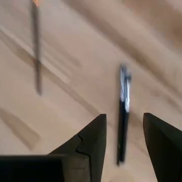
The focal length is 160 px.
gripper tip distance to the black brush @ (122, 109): 12.7 cm.
